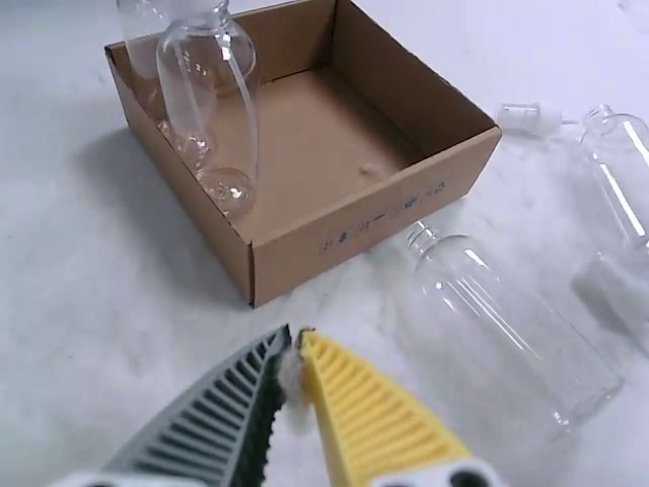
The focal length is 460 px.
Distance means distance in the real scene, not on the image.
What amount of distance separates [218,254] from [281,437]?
3.74 inches

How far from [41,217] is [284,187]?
13.2cm

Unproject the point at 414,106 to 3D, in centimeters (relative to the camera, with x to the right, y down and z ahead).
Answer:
(5.8, -9.1, 30.0)

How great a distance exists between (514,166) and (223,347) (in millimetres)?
230

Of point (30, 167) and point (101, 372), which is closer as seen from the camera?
point (101, 372)

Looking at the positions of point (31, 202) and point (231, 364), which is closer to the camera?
point (231, 364)

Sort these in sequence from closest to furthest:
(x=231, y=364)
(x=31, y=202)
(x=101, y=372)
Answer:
(x=231, y=364)
(x=101, y=372)
(x=31, y=202)

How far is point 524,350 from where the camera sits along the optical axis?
9.22 inches

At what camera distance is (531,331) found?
242 millimetres

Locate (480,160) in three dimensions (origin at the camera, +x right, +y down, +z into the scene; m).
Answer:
(0.090, -0.049, 0.267)

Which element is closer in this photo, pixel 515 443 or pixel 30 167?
pixel 515 443

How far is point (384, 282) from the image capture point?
0.248 m

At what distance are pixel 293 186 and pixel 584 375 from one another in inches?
7.35

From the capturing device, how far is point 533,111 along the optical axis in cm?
35.1

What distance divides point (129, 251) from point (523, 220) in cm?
23.3

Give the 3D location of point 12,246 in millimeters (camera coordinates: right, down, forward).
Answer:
(-158, 1, 231)

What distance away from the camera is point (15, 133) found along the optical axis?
10.89 inches

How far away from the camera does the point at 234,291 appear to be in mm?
233

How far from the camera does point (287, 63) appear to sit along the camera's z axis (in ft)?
1.075

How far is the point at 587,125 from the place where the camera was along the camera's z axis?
1.172 feet

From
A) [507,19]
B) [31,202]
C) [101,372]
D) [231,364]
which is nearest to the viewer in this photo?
[231,364]

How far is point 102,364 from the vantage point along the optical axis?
20.3 centimetres

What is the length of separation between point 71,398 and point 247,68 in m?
0.159
